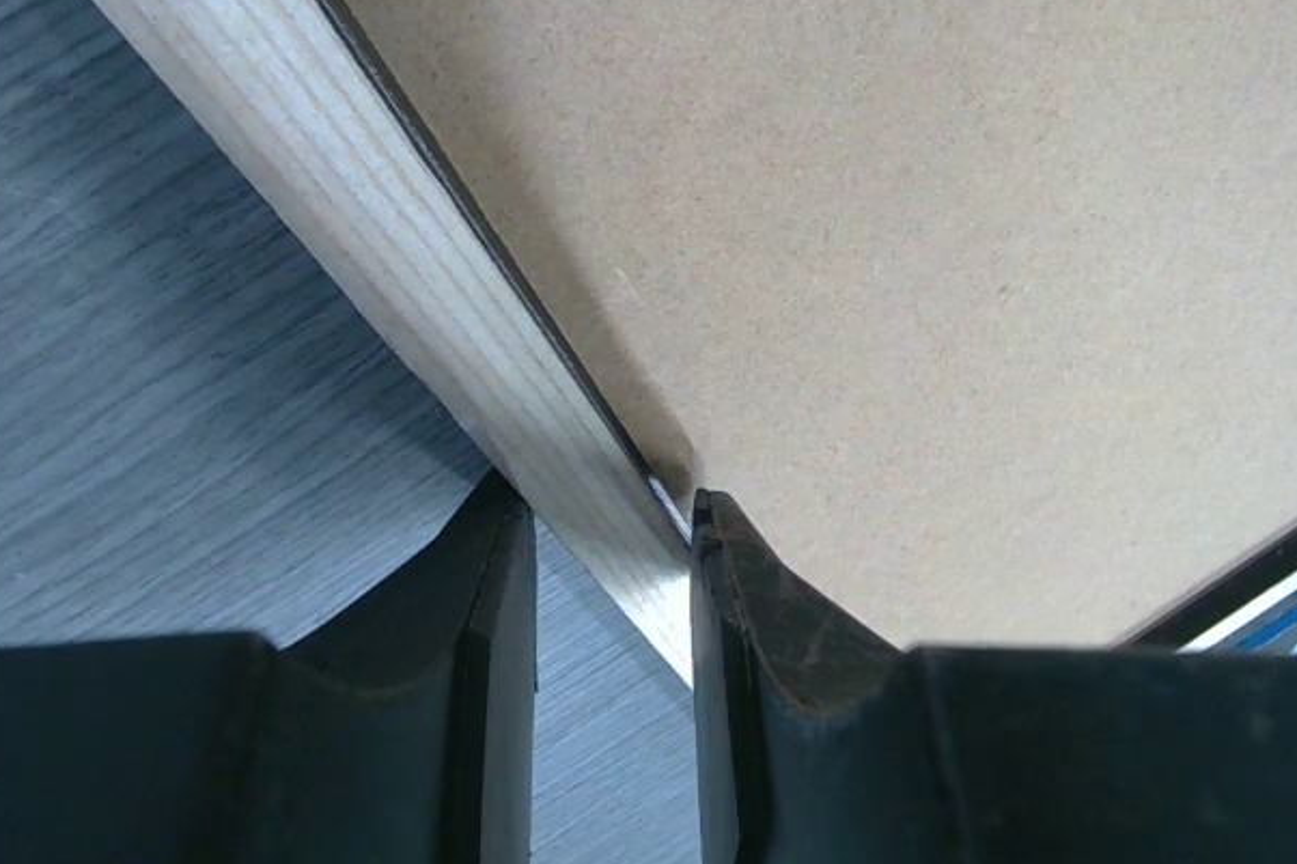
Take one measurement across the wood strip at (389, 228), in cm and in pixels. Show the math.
Physical span ≈ 1.8 cm
Endpoints: (333, 276), (451, 175)
Apparent span = sqrt((451 - 333)^2 + (276 - 175)^2) = 155 px
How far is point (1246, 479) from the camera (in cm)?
24.8
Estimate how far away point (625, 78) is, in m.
0.113
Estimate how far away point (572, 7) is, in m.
0.105
